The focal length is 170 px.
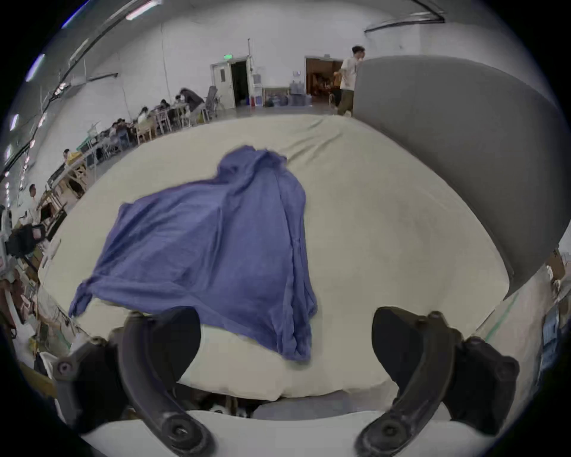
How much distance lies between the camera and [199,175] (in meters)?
0.455

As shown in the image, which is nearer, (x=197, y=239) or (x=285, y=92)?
(x=197, y=239)

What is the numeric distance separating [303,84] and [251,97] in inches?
77.14

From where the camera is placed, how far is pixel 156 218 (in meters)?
0.319

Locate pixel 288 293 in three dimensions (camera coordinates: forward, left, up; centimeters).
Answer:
(20.3, -0.4, -8.2)

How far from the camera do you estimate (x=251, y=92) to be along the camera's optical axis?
4848mm

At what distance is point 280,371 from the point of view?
0.149m

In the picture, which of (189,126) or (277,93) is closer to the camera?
(189,126)

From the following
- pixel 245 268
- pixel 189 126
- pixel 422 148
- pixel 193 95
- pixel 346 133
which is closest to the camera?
pixel 245 268

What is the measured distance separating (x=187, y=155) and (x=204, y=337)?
71.0 cm

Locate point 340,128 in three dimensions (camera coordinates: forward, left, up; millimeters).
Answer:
(785, -296, 542)

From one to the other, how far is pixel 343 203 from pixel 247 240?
0.685 feet

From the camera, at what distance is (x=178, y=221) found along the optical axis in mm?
312

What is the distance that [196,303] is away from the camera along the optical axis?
7.86 inches

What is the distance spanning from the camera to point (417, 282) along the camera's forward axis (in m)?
0.207

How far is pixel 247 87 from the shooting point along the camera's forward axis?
4.961m

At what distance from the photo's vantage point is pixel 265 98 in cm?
485.9

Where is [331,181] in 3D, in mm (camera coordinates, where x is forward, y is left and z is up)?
(401, -115, 117)

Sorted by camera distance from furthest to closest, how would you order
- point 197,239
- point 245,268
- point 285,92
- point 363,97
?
point 285,92, point 363,97, point 197,239, point 245,268

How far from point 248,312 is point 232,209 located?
202 millimetres

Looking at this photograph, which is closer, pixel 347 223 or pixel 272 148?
pixel 347 223

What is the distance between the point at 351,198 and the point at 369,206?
43 mm

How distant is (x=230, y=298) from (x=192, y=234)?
148mm
